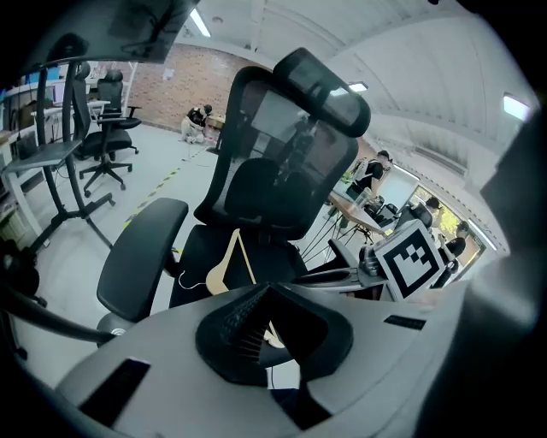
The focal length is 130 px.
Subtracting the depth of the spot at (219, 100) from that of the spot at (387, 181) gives 1553 millimetres.
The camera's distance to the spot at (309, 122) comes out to 346 millimetres.
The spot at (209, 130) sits 2481 millimetres from the camera.
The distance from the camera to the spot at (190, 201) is 1153 millimetres.
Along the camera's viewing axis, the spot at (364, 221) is 692 millimetres out.
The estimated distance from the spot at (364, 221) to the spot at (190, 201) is 1457 millimetres.
